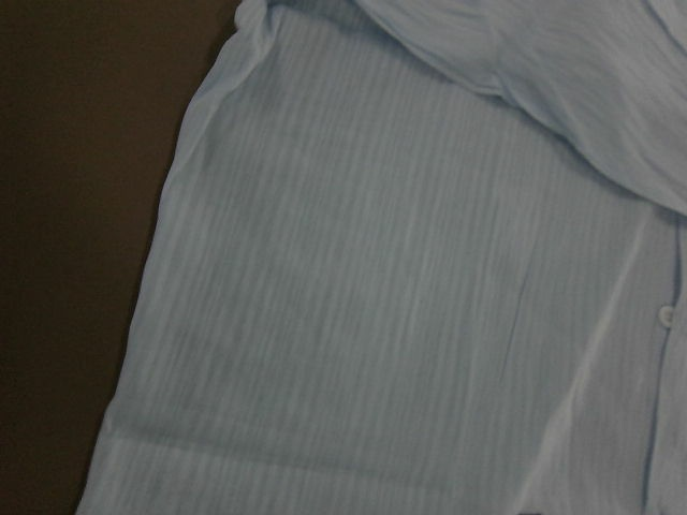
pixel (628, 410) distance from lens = 9.7 inches.
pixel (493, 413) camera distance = 9.2 inches.
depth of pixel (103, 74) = 8.4 inches.
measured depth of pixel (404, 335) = 9.0 inches.
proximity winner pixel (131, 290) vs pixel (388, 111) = Pixel (131, 290).
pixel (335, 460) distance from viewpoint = 8.4 inches.
